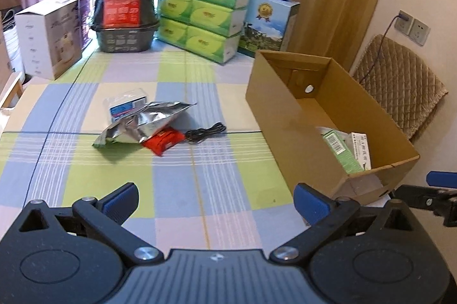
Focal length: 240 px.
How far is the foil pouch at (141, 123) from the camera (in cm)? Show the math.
Actual size ≈ 5.4 cm
Opposite edges: (135, 111), (150, 138)
Size in the image = √((150 - 135)² + (138 - 111)²) = 31 px
Distance from the camera = focal length × actual size / size in the image = 240 × 5.4 / 31 = 41.8 cm
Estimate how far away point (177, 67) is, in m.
0.624
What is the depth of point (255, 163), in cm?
42.7
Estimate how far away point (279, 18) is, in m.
0.619
